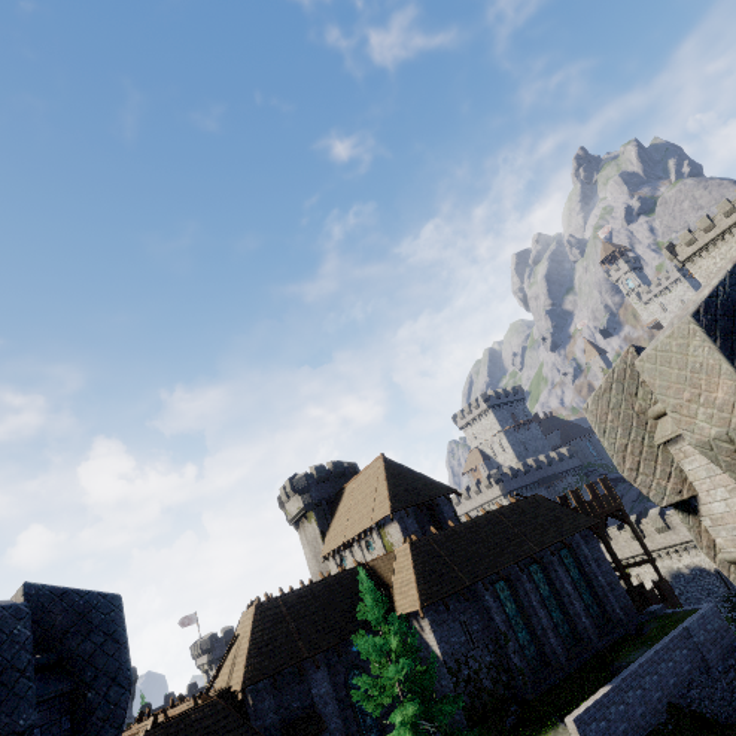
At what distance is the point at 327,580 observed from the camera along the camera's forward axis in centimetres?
2913

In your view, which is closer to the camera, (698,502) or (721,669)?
(698,502)

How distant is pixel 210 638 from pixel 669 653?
58364 mm

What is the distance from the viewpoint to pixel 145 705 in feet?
215

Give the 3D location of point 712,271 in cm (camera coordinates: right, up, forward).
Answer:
(4278, 1207, 5943)

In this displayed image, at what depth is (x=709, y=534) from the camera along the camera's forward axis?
279 inches

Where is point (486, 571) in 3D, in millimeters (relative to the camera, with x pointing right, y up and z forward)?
(6799, -11691, 28445)

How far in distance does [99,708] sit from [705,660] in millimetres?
31233

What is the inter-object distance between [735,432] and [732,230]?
222 feet

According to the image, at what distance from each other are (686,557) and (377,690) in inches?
1718

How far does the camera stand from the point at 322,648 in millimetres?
25325

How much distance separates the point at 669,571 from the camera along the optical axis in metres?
50.8

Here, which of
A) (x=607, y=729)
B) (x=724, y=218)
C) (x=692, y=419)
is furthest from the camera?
(x=724, y=218)

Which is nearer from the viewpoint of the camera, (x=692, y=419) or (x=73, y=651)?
(x=692, y=419)

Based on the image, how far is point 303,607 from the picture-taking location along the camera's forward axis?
27.3m

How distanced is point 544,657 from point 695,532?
24.9m

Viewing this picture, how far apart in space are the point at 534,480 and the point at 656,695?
57486 millimetres

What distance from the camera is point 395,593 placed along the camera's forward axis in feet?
93.5

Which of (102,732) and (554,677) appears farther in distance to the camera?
(554,677)

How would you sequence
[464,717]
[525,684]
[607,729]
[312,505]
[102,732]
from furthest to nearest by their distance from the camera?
[312,505]
[525,684]
[464,717]
[607,729]
[102,732]

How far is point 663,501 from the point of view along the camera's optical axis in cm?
726

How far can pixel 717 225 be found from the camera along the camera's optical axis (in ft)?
190

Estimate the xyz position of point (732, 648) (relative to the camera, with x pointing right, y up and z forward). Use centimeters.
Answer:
(2006, -1542, 2762)
